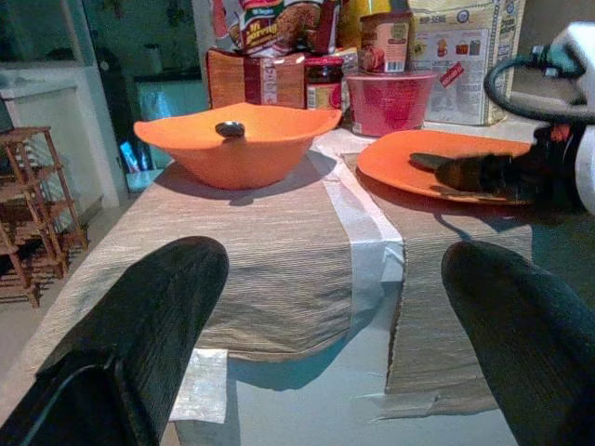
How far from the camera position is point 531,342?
0.218 ft

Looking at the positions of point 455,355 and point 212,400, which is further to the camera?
point 455,355

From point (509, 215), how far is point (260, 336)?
0.670 ft

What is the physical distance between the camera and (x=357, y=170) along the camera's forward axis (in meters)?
0.394

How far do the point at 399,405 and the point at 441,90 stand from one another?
0.459m

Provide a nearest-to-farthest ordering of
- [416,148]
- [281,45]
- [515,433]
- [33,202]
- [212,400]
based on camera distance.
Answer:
[515,433], [212,400], [416,148], [281,45], [33,202]

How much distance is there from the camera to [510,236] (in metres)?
0.261

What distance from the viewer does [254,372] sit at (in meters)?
0.327

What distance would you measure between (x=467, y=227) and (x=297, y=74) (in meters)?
0.413

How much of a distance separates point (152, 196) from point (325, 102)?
1.070ft

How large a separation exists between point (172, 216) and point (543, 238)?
10.80 inches

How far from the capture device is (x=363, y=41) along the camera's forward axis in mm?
552

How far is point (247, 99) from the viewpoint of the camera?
23.97 inches

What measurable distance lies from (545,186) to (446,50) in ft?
1.343

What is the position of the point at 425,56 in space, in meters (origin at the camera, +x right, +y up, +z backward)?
(0.190, 0.255, -0.581)

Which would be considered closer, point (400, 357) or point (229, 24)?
point (400, 357)

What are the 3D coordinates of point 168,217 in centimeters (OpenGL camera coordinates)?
(-10.5, 0.3, -29.9)

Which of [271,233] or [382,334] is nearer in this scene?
[271,233]

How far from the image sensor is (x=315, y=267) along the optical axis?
0.841 ft

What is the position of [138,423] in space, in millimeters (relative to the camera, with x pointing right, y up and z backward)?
(-26, -33, -61)

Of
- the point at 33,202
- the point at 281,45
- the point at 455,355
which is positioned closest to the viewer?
the point at 455,355

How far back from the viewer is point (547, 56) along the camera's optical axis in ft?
0.690

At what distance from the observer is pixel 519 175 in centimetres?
23.6
